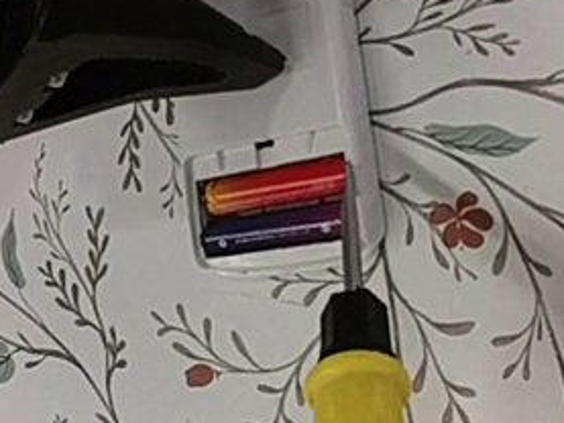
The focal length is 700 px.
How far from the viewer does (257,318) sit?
0.199 meters

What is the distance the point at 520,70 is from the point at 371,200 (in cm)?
5.1

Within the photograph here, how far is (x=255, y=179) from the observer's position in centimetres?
18.4

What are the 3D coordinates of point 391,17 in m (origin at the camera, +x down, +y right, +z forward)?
(-0.054, 0.030, 0.185)

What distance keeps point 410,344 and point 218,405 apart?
0.063 meters

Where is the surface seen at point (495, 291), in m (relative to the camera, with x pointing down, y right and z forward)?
(0.021, 0.054, 0.169)

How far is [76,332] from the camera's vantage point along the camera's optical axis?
0.229 m

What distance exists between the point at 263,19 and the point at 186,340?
0.321 feet

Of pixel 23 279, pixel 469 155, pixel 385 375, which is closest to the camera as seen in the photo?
pixel 385 375

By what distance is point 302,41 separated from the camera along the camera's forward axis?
17.8 centimetres

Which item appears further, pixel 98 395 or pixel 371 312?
pixel 98 395

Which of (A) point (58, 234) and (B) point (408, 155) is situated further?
(A) point (58, 234)

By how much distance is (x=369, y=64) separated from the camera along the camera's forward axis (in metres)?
0.187

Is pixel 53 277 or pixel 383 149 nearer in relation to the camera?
pixel 383 149

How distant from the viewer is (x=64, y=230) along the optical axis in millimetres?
233

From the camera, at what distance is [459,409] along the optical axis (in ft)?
0.565

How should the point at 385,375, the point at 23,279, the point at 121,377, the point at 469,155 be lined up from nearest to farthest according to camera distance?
the point at 385,375
the point at 469,155
the point at 121,377
the point at 23,279

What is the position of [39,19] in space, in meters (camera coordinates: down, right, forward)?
(-0.031, -0.041, 0.108)

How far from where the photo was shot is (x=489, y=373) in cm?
16.9

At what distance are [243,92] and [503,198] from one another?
74 millimetres

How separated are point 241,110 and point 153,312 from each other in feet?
0.235

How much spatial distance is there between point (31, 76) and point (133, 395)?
12.6cm

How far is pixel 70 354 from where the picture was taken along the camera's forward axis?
0.230 meters
